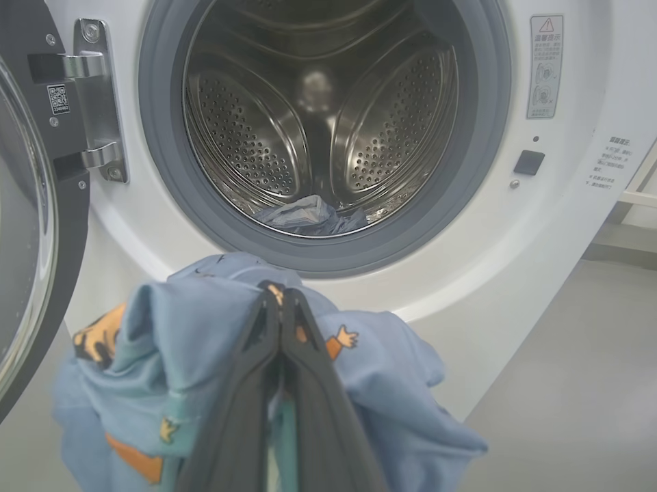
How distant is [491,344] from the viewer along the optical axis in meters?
0.437

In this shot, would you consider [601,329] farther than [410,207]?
Yes

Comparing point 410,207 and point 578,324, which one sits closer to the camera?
point 410,207

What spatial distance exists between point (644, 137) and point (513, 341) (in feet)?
0.831

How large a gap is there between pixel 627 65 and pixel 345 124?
1.387ft

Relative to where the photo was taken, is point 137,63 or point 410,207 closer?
point 137,63

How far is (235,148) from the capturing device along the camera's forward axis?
67.6cm

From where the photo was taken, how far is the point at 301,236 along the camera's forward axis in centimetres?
41.1

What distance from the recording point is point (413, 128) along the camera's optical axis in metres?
0.664

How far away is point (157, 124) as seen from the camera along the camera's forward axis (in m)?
0.301

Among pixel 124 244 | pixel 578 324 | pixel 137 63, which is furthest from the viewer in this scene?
pixel 578 324

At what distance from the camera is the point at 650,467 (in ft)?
1.950

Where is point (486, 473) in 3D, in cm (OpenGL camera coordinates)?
(25.7, -36.8, -53.4)

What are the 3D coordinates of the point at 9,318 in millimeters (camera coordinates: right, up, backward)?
(-240, -55, -219)

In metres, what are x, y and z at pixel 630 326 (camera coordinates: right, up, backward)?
(0.859, -0.230, -0.991)

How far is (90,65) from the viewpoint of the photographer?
0.259 metres

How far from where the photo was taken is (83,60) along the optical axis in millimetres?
251

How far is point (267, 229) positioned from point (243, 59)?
1.221ft

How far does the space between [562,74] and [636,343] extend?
96.7 cm

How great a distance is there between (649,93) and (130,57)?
0.438 meters

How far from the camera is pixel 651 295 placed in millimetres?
1174

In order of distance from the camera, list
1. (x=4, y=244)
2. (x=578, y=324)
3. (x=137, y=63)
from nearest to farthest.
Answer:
(x=4, y=244)
(x=137, y=63)
(x=578, y=324)

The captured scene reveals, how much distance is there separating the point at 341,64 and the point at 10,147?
0.527m
